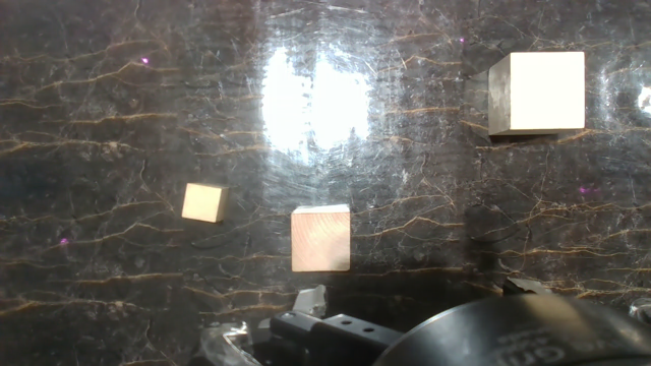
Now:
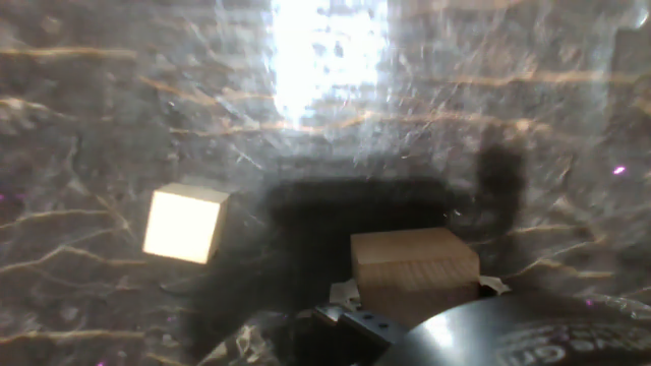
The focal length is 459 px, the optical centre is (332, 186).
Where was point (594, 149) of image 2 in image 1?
[437, 150]
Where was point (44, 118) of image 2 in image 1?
[127, 151]
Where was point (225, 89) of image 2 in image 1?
[225, 130]
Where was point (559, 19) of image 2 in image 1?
[407, 79]
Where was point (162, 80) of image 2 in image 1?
[190, 127]
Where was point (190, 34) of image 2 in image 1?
[206, 102]
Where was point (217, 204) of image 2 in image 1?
[220, 189]
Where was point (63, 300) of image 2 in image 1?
[136, 255]
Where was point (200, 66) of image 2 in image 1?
[211, 118]
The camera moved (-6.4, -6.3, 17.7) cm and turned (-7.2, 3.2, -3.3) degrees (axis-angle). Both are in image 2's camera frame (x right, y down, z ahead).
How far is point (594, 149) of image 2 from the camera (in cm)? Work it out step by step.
Match in image 1: (437, 150)
Lens distortion: small
Corrected for the turn = (437, 150) rotated by (7.2, -3.2, 3.3) degrees = (415, 97)
Shift in x = 415 - 594 = -179 px
Pixels from centre = 415 - 332 = 83 px
Depth = (focal length · move right - pixels from centre · move ahead) / shift = (459 · (-6.4) - 83 · 17.7) / (-179) = (-2937.6 - 1469.1) / (-179) = -4406.7 / (-179) = 24.6 cm
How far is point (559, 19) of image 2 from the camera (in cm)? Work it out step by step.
Match in image 1: (407, 79)
Lens distortion: small
Corrected for the turn = (407, 79) rotated by (7.2, -3.2, 3.3) degrees = (391, 21)
Shift in x = 391 - 559 = -168 px
Pixels from centre = 391 - 332 = 59 px
Depth = (focal length · move right - pixels from centre · move ahead) / shift = (459 · (-6.4) - 59 · 17.7) / (-168) = (-2937.6 - 1044.3) / (-168) = -3981.9 / (-168) = 23.7 cm
